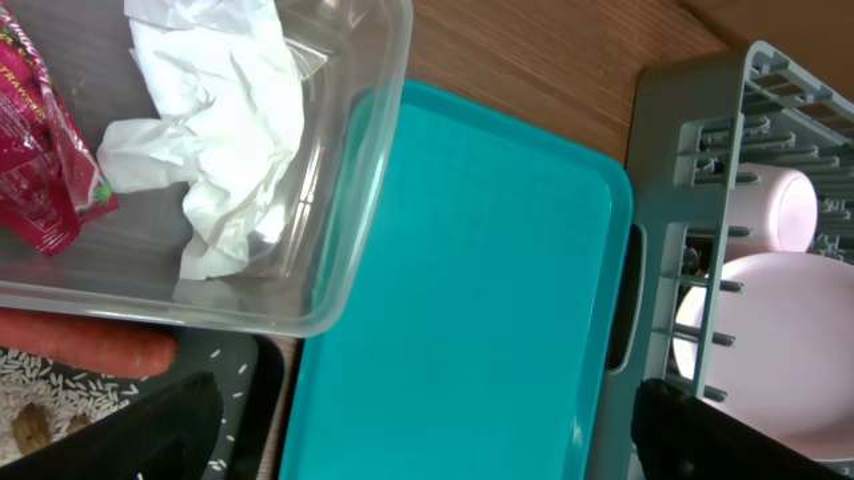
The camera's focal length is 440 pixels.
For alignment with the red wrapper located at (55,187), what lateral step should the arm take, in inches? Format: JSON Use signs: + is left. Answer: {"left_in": 7.3}
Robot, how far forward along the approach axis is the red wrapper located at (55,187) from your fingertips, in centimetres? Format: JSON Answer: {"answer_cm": 13.4}
